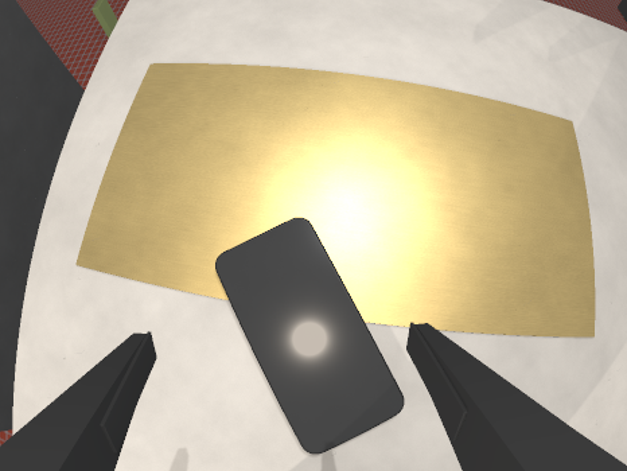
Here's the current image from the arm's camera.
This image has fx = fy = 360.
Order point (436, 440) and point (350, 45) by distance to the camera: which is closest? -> Comparing point (436, 440) with point (350, 45), the nearer to the camera is point (436, 440).
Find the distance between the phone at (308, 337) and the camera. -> The picture puts the phone at (308, 337) at a depth of 24.0 centimetres.
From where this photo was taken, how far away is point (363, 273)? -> The estimated depth of point (363, 273) from the camera is 26.1 centimetres.
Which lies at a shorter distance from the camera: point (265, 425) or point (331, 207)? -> In this photo, of point (265, 425) and point (331, 207), the one closer to the camera is point (265, 425).
